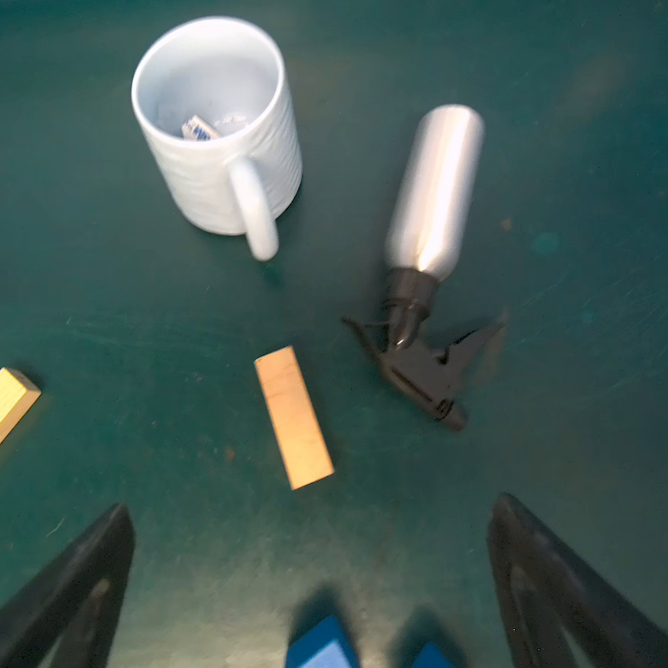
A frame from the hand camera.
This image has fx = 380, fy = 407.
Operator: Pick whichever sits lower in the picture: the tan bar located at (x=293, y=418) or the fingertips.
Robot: the fingertips
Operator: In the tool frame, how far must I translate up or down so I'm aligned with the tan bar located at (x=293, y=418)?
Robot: 2.8 inches down
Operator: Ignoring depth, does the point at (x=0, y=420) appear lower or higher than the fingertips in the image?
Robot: higher
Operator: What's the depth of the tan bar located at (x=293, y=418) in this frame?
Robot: 8.9 inches
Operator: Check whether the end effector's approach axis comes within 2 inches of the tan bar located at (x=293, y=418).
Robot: no
